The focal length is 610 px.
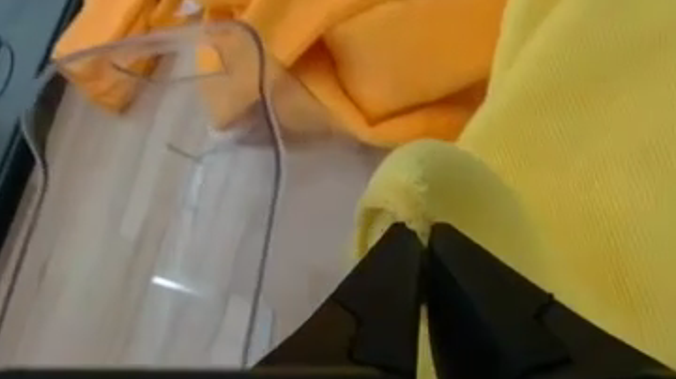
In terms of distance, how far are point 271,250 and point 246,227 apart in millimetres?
25

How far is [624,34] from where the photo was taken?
0.679ft

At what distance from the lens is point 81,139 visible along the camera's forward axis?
0.485 m

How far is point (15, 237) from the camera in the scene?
0.490 m

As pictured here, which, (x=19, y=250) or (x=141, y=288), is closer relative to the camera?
(x=141, y=288)

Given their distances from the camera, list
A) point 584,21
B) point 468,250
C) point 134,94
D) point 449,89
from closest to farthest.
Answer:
point 468,250, point 584,21, point 449,89, point 134,94

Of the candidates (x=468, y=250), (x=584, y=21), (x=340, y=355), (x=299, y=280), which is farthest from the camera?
(x=299, y=280)

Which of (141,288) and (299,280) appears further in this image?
(141,288)

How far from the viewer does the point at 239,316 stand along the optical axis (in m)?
0.344

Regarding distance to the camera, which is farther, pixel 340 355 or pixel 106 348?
pixel 106 348

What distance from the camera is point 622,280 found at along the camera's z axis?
186 mm

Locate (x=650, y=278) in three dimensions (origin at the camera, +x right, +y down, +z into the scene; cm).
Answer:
(9.7, 2.8, 18.4)

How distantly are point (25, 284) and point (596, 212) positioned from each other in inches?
16.50

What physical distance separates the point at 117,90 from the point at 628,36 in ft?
1.211

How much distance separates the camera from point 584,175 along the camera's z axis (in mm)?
198

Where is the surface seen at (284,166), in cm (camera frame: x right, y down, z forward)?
(-3.1, -1.4, 36.0)

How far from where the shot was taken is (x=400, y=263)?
0.287ft

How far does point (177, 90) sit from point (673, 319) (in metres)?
0.355

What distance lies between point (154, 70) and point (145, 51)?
0.050ft

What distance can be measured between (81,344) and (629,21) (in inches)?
14.66

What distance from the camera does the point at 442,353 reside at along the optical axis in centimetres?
9.2

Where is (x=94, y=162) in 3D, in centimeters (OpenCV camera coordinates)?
(-18.2, -2.1, 46.6)

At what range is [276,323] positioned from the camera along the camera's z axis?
1.078 feet
